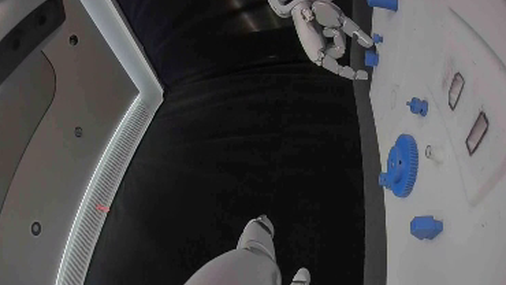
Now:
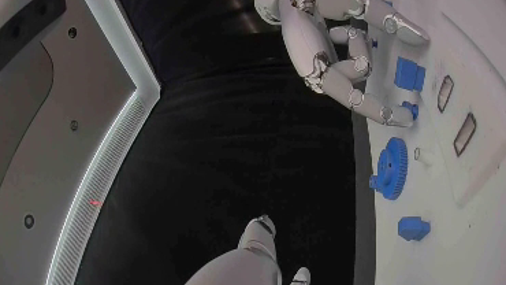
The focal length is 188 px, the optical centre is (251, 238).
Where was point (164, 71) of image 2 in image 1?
[167, 74]
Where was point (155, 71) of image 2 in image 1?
[157, 75]
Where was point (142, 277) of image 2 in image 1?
[150, 280]
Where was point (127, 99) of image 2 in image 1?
[131, 103]
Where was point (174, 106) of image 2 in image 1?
[177, 108]
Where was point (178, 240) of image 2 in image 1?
[185, 243]
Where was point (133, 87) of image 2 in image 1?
[136, 91]
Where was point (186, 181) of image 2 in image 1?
[192, 183]
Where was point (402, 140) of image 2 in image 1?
[412, 137]
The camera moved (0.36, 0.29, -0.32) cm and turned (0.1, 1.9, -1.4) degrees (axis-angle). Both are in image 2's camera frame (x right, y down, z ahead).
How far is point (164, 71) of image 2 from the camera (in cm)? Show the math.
In image 1: (167, 74)
Lens distortion: too large to triangulate
Depth ≈ 126.0 cm
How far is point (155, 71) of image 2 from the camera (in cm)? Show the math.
In image 1: (157, 75)
Lens distortion: too large to triangulate
Depth ≈ 126.0 cm
